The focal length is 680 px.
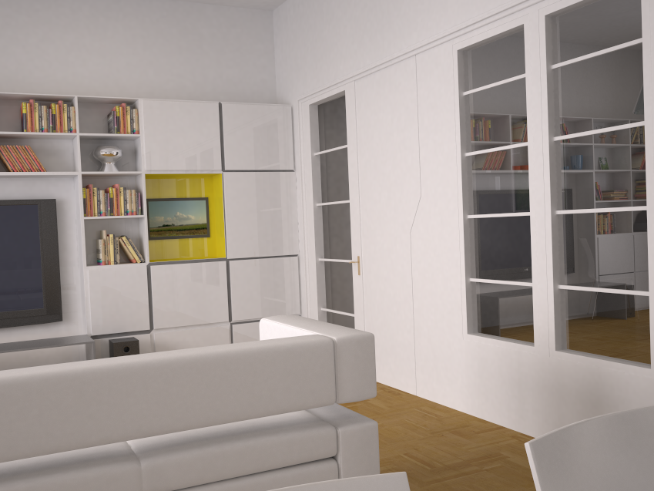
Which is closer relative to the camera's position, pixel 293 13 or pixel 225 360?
pixel 225 360

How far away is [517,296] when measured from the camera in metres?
4.12

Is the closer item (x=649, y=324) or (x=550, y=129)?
(x=649, y=324)

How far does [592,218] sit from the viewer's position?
3.59 meters

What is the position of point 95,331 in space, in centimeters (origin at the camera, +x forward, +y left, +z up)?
(585, 200, -74)

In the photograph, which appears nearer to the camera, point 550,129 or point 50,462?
point 50,462

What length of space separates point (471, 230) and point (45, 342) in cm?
348

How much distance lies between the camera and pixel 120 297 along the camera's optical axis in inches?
234

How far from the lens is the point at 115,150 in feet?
19.6

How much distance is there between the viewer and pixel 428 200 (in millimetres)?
4786

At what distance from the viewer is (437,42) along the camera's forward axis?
457 centimetres

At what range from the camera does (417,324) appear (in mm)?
4990

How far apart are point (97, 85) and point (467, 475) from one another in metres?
4.75

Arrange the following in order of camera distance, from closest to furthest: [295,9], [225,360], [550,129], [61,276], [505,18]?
[225,360]
[550,129]
[505,18]
[61,276]
[295,9]

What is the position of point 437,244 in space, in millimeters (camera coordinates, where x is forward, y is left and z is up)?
(4724, -759, 5)

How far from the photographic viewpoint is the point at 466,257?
448cm

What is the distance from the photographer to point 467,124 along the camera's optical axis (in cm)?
445

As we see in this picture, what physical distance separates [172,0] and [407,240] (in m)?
3.44

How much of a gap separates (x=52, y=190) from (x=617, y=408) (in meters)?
4.80

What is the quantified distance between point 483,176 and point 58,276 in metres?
3.76

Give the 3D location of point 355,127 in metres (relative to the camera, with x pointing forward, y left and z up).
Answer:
(5.62, -0.23, 0.97)

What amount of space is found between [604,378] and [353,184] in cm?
276

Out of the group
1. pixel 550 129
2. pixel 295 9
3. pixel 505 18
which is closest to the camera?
pixel 550 129
